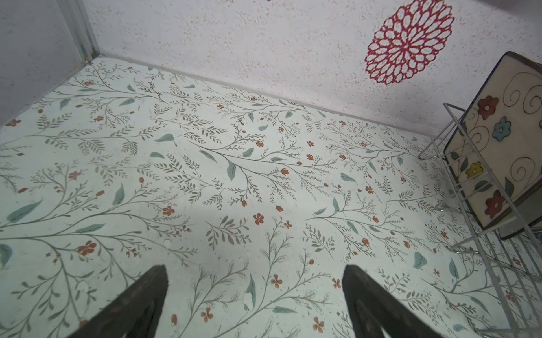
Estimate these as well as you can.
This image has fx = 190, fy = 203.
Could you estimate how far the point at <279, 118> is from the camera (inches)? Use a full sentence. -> By my estimate, the point at <279, 118> is 17.6 inches from the camera.
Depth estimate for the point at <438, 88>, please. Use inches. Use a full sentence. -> In this image, the depth of the point at <438, 88> is roughly 20.1 inches.
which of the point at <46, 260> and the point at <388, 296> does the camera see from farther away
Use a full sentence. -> Seen from the camera, of the point at <46, 260> and the point at <388, 296> the further one is the point at <46, 260>.
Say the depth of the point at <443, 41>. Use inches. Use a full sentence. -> The distance from the camera to the point at <443, 41> is 17.0 inches.
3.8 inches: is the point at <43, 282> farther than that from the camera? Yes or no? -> Yes.
